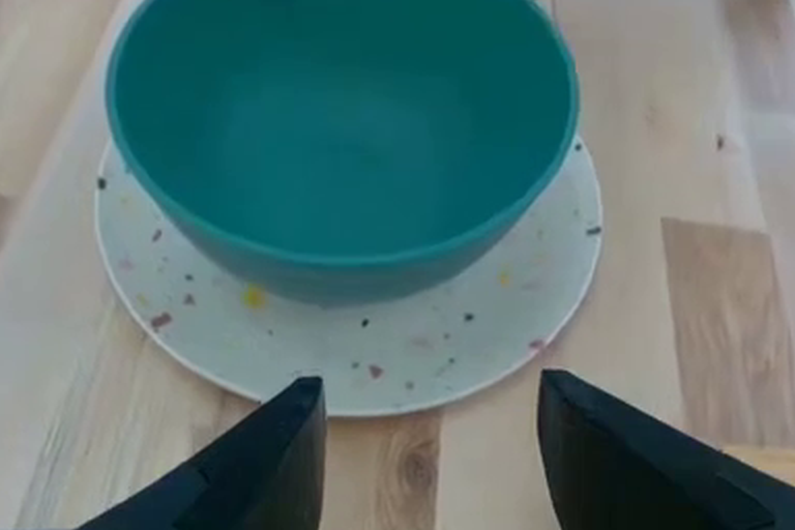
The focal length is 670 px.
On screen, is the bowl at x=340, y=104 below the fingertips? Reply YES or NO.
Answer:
NO.
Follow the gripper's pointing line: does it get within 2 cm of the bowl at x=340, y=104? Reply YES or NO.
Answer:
NO.
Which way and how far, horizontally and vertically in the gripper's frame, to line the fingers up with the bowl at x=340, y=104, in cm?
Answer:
Left 2.2 cm and up 3.1 cm.
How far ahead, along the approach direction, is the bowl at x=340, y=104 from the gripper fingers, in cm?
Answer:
19.4 cm.
